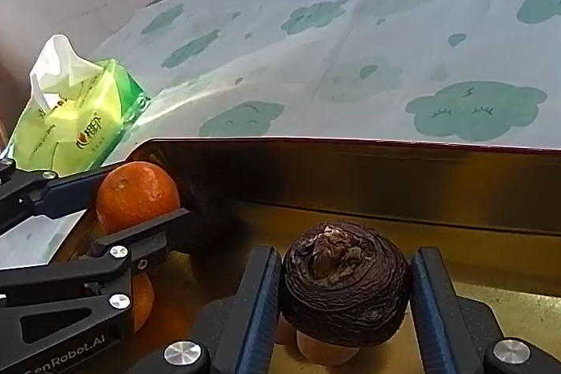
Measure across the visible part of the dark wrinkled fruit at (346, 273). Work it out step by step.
Physical size ≈ 3.0 cm
Opposite edges: (336, 344), (354, 223)
Size in the image = √((354 - 336)² + (344 - 223)²) = 122 px
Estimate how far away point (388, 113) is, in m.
0.26
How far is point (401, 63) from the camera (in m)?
0.29
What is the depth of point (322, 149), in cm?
18.4
